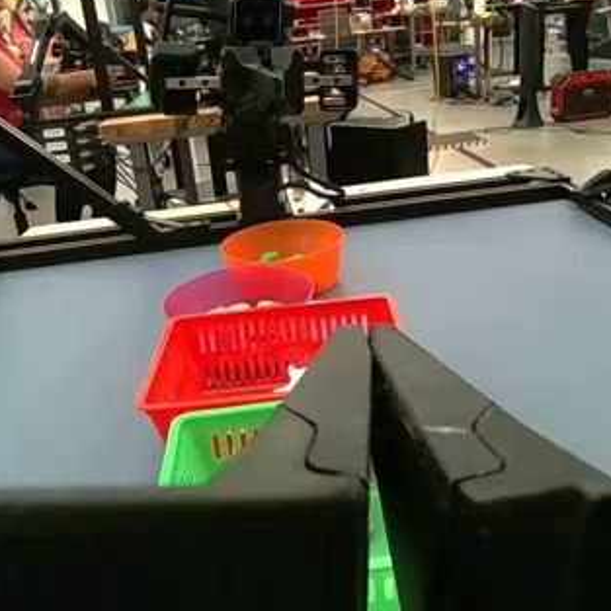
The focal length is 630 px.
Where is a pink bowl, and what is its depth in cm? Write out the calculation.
Position in the image: (223, 287)
Endpoints: (167, 296), (310, 281)
Apparent size = sqrt((310 - 167)**2 + (296 - 281)**2) = 144 px
True size ~ 11.6 cm
Distance from the camera = focal length * true size / apparent size = 630 * 11.6 / 144 = 50.8 cm
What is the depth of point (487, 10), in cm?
451.5
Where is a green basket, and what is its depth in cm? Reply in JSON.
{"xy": [211, 434], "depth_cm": 31.5}
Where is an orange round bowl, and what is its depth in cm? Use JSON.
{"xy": [315, 258], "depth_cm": 55.5}
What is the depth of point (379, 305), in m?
0.422
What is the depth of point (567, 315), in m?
0.488
